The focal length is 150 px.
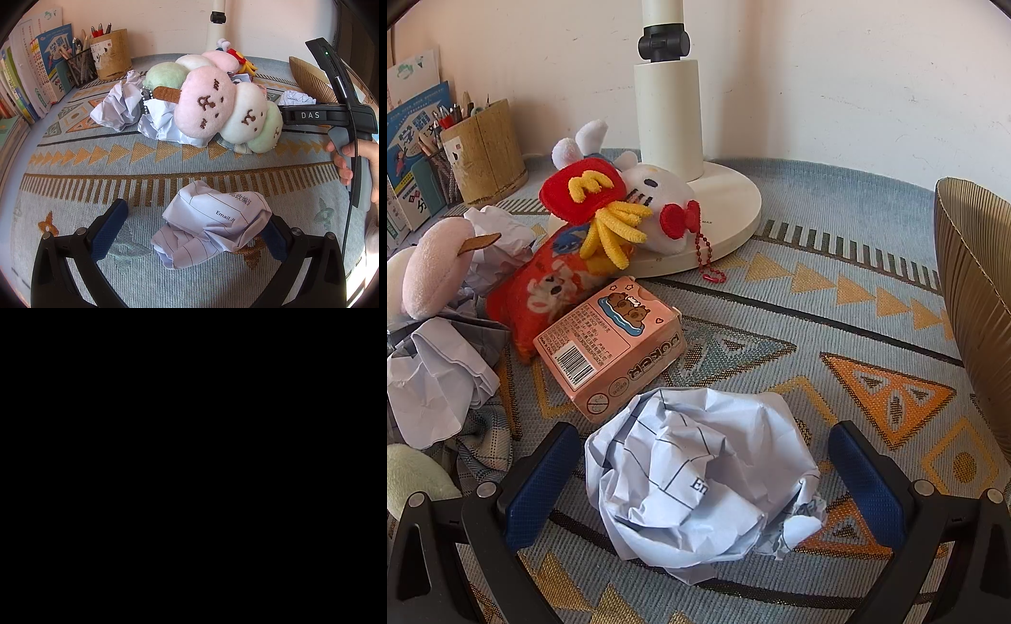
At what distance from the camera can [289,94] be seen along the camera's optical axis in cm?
16.0

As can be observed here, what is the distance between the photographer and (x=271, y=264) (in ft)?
0.27

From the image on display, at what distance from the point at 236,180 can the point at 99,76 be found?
0.37 metres

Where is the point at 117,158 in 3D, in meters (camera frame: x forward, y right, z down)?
(0.143, -0.075, -0.001)

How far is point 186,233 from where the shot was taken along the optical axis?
0.293ft

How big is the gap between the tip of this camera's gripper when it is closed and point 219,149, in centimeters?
5.9

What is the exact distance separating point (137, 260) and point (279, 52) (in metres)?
0.56

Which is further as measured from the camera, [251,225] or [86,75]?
[86,75]

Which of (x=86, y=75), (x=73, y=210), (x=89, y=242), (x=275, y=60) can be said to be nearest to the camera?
(x=89, y=242)

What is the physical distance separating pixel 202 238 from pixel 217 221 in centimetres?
1.6

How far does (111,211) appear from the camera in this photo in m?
0.09

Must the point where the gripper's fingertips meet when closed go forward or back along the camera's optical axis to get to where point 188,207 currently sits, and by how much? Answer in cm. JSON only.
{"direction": "back", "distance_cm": 4.2}

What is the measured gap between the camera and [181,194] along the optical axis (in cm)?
9.2

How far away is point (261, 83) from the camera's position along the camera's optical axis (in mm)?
264

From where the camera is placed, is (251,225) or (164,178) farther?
(164,178)

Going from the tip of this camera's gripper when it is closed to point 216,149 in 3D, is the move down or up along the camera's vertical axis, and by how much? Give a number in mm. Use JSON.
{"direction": "up", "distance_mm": 45}

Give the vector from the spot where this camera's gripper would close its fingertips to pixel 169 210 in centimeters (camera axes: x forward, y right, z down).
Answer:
(-3.9, -1.2, -0.2)

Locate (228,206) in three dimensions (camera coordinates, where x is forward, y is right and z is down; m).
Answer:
(0.079, 0.023, 0.027)

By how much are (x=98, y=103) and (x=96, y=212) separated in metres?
0.20

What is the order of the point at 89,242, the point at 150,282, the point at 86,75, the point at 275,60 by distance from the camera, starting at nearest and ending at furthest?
the point at 89,242 < the point at 150,282 < the point at 86,75 < the point at 275,60

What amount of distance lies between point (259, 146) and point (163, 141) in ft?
0.33

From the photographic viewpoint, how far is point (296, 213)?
10.7 centimetres

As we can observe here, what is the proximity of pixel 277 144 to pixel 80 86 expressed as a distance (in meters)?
0.46

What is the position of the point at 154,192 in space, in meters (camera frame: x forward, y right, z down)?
(0.123, -0.029, 0.029)

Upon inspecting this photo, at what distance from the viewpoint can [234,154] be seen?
0.15m

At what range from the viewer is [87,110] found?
0.20m

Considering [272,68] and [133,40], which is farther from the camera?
[272,68]
